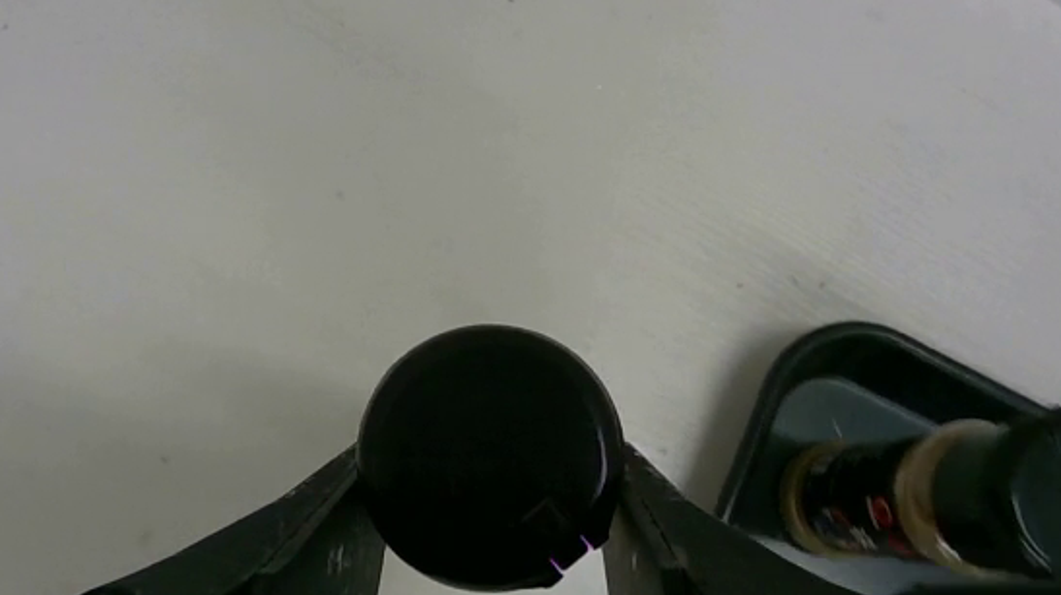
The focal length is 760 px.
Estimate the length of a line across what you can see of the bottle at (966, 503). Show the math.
True span: about 3.9 cm
Opposite edges: (963, 572), (971, 421)
Span in the image = sqrt((971 - 963)^2 + (572 - 421)^2) = 151 px
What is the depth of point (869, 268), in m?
0.290
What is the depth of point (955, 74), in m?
0.312
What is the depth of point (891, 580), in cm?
27.1
